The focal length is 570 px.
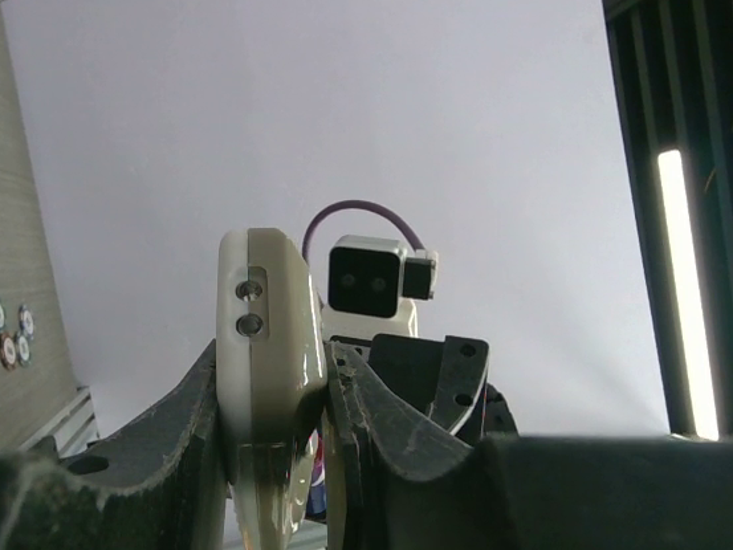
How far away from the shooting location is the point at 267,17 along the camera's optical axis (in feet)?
2.78

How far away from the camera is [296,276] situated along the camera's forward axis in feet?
0.38

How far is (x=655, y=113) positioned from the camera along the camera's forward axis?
103.11 inches

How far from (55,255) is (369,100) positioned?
1.711 ft

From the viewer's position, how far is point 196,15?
0.82 metres

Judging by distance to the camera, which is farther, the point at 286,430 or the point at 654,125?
the point at 654,125

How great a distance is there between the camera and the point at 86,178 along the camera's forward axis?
30.84 inches

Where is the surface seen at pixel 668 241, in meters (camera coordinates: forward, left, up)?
(2.656, -1.298, 0.142)

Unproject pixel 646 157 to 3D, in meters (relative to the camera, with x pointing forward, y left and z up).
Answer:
(2.744, -1.243, 0.529)

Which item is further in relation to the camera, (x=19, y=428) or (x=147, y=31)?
(x=147, y=31)

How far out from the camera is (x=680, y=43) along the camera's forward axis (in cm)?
248.3

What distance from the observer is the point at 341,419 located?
9.9 cm

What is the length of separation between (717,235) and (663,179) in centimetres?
30.7

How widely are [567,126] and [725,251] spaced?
6.041ft

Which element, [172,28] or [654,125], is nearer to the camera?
[172,28]

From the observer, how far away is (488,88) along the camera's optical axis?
93.8 cm
